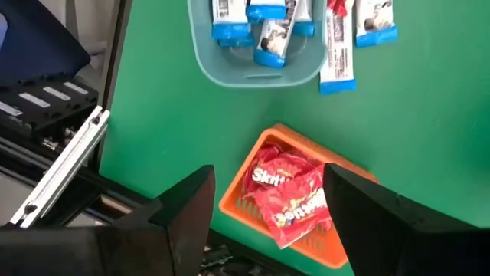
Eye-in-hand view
**Where do I need to move, side to side and up and down, to be pointing at the red wrapper seen at <292, 203>? Answer in a sentence.**
Shift it 39 mm right and 97 mm down.

**Sighting down the gripper, is the pale teal plastic tray seen at <228, 66> within 30 mm of that line? Reply YES or NO.**
NO.

**How far must the end effector move forward until its tips are level with the red wrapper seen at <292, 203>? Tell me briefly.**
Roughly 120 mm ahead of the tips.

